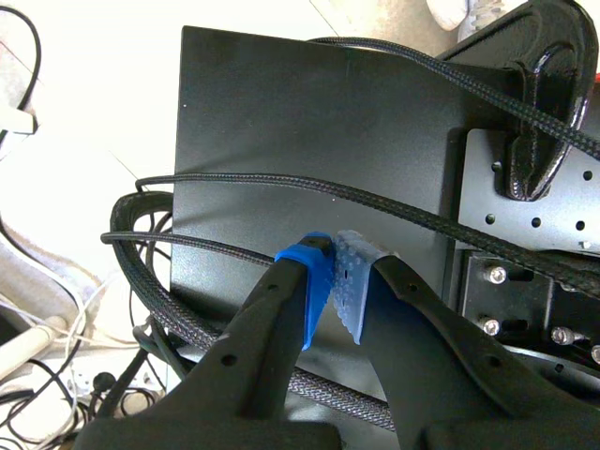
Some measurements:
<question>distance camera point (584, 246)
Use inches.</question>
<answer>8.3</answer>
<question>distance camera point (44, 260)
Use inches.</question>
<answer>31.0</answer>
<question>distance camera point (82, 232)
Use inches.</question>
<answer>31.0</answer>
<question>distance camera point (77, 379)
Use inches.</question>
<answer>31.6</answer>
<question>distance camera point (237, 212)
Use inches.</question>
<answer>7.9</answer>
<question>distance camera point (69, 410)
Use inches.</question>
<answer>31.5</answer>
